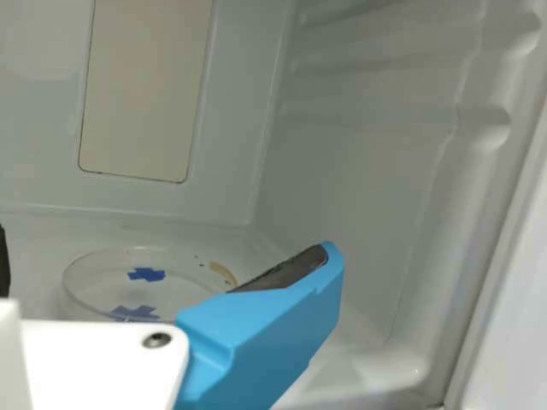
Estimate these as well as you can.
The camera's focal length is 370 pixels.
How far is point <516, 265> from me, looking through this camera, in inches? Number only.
6.5
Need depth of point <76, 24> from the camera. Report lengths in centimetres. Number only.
33.1
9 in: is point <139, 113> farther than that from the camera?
Yes
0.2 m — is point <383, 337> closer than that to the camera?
No
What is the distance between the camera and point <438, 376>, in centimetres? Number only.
21.1
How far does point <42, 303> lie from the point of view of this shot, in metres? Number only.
0.224
